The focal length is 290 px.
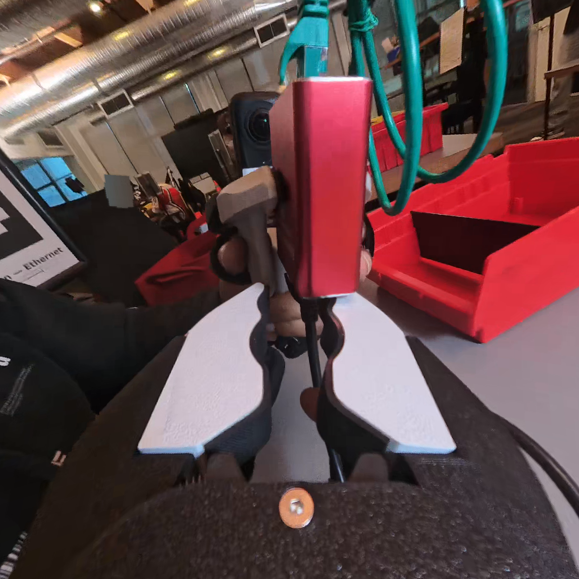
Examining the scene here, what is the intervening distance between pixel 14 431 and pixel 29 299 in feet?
0.48

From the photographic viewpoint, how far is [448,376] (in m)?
0.08

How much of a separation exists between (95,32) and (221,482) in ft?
20.57

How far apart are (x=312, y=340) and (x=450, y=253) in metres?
0.33

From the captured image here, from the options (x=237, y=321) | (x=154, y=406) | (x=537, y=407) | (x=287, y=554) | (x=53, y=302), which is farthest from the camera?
(x=53, y=302)

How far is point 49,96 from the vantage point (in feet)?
15.45

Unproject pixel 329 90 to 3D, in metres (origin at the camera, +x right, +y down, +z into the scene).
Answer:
(0.011, -0.052, 0.079)

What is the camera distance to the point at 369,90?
0.08 metres

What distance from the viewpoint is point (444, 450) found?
0.06 metres

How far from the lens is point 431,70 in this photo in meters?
3.47

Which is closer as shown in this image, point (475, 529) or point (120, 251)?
point (475, 529)

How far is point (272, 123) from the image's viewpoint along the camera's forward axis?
0.389 ft

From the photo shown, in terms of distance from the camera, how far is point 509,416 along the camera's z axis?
213 millimetres

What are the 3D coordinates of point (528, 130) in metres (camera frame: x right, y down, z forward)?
(2.758, -1.818, 3.367)

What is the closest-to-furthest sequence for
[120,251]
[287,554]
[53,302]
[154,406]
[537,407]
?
1. [287,554]
2. [154,406]
3. [537,407]
4. [53,302]
5. [120,251]

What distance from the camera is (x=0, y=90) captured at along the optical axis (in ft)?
14.40

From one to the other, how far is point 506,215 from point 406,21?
497 mm

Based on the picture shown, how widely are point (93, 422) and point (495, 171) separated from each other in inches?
22.13

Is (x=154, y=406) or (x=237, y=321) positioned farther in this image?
(x=237, y=321)

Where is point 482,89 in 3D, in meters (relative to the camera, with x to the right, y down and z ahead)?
(1.889, -1.936, 2.895)

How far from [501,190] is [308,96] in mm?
509

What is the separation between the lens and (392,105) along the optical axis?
5.09 m

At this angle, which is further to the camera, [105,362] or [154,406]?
[105,362]
